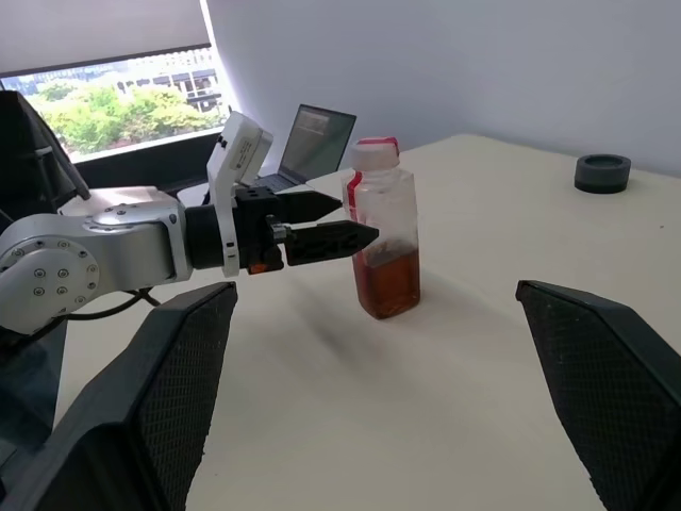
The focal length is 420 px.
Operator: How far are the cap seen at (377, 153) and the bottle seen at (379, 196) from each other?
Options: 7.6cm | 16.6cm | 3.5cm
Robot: 3.5cm
